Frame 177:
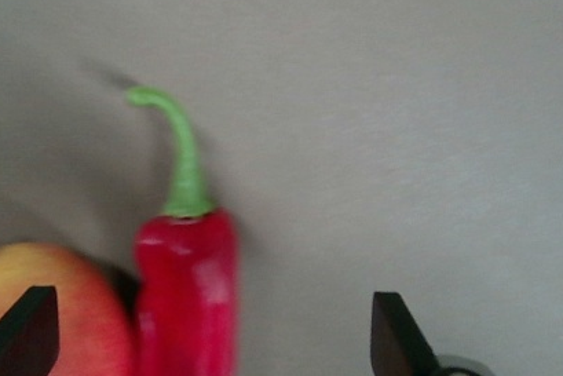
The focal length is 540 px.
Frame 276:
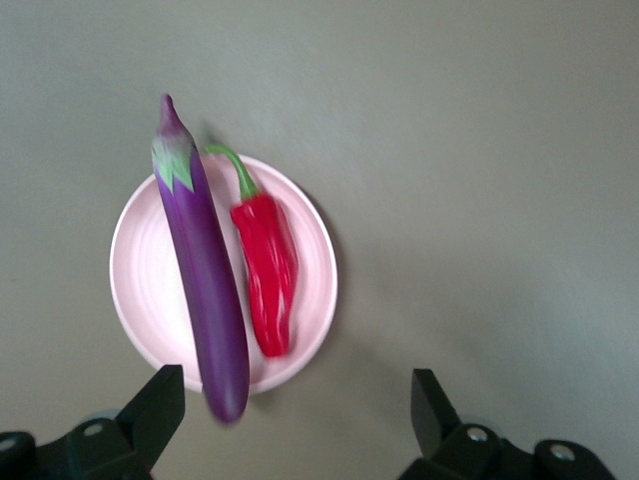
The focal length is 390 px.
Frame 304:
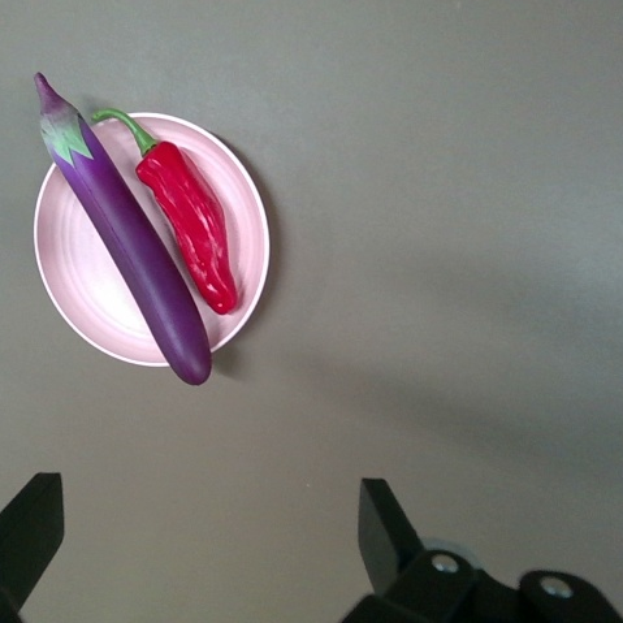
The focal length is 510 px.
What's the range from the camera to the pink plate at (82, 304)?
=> 435 mm
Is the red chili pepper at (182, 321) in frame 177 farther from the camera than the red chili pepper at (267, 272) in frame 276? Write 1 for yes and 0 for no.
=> 0
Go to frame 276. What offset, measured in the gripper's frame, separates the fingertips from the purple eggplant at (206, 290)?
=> Left 77 mm, up 17 mm, forward 126 mm
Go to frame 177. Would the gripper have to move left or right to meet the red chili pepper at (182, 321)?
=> Left
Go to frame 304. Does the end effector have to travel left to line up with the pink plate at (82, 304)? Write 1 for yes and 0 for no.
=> 1
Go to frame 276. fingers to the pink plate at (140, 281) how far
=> 239 mm
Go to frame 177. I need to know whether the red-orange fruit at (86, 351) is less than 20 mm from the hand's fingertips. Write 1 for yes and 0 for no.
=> 0
